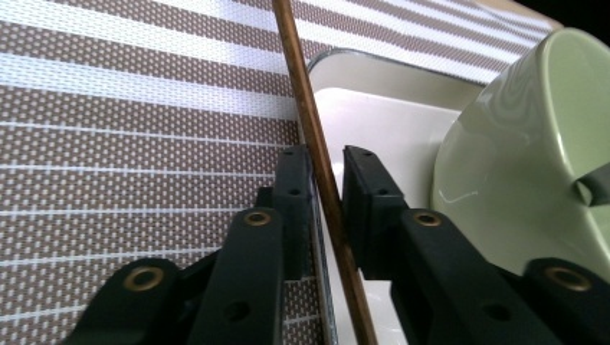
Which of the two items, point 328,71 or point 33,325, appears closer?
point 33,325

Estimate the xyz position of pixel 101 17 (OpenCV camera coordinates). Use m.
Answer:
(-0.071, -0.054, 0.107)

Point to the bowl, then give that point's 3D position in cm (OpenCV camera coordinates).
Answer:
[518,151], at (6.1, -0.6, 8.8)

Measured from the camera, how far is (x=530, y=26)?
28.8 cm

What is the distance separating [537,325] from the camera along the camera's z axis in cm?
4.6

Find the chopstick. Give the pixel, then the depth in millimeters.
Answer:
(317, 157), 100 millimeters

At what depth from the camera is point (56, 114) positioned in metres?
0.091

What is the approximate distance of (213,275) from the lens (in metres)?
0.056

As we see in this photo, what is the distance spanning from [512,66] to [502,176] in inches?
1.71

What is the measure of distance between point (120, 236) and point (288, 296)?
55mm

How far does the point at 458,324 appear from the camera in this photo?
0.048 m

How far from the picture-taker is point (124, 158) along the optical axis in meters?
0.096

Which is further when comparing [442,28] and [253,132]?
[442,28]

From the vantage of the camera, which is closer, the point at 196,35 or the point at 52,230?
the point at 52,230

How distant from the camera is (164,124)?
105 mm

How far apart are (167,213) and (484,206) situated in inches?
3.95

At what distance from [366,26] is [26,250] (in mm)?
173

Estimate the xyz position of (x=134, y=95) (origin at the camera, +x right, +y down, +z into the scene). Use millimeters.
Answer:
(-57, -26, 104)

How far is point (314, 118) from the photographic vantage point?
0.101m
